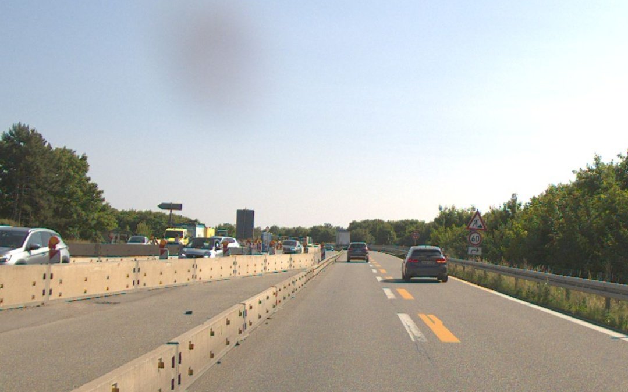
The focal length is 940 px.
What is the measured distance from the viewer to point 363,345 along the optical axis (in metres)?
13.7

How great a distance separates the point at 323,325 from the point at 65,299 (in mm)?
8179

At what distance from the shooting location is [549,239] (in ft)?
153

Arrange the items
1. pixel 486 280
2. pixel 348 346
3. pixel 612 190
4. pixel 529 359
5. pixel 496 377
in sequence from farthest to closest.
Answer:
pixel 486 280, pixel 612 190, pixel 348 346, pixel 529 359, pixel 496 377

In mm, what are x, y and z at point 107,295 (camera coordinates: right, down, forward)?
(-5415, 2497, 25056)

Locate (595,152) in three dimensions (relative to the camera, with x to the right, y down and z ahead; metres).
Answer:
(12.74, -1.87, 41.86)

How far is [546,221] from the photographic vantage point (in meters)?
47.7

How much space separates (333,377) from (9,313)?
10193 millimetres

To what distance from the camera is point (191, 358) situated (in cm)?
972

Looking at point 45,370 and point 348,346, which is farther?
point 348,346

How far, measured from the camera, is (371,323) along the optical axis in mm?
17685

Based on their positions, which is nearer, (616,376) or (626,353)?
(616,376)

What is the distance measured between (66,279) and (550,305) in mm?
11985

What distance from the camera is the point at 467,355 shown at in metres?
12.6

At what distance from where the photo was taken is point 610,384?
10164mm

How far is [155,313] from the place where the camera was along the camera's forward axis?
1928 cm

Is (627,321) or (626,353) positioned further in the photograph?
(627,321)

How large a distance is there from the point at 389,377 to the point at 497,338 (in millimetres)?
4912

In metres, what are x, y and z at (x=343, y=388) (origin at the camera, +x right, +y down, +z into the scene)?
(0.31, 1.89, 9.61)

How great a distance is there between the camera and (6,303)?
19.5 metres

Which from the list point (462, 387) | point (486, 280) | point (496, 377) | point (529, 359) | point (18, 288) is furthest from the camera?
point (486, 280)

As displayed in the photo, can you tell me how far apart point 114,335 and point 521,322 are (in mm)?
7820

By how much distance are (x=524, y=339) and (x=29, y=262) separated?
1477cm
